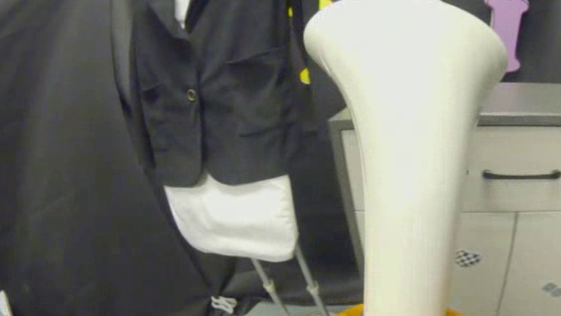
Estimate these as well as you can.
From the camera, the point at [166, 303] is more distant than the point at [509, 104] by 66.8 cm.
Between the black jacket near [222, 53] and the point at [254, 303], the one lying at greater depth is the point at [254, 303].
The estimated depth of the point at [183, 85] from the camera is 42.5 cm.
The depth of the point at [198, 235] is 53.8 cm.
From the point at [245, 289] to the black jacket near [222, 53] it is 95.5 cm.
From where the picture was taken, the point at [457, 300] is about 33.7 cm away.
